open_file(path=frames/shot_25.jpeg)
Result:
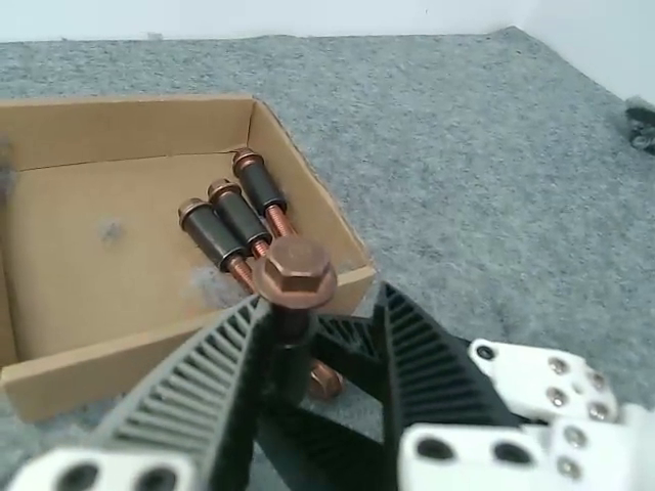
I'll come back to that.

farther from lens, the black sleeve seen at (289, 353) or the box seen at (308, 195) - the box
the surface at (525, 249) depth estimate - 0.324 metres
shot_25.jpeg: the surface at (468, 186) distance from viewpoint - 0.357 metres
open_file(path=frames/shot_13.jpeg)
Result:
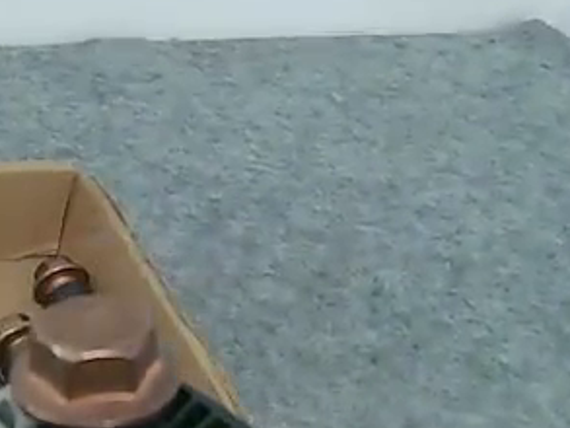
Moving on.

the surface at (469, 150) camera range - 0.500 metres
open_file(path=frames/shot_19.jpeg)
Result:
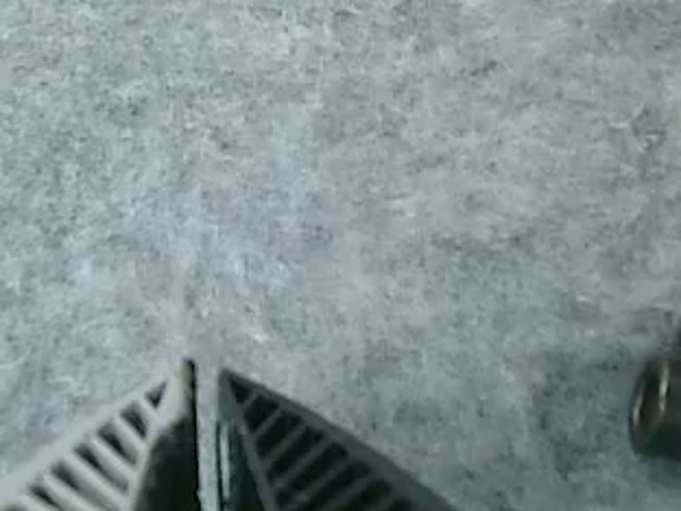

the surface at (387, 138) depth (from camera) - 0.237 metres
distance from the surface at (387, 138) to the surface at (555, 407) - 0.074 metres
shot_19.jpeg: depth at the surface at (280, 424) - 0.118 metres
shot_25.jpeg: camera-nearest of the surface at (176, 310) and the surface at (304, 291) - the surface at (304, 291)
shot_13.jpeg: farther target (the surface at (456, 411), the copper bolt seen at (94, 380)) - the surface at (456, 411)
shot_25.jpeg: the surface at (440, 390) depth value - 0.090 metres
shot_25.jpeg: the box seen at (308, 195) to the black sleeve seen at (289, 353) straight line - 0.153 metres
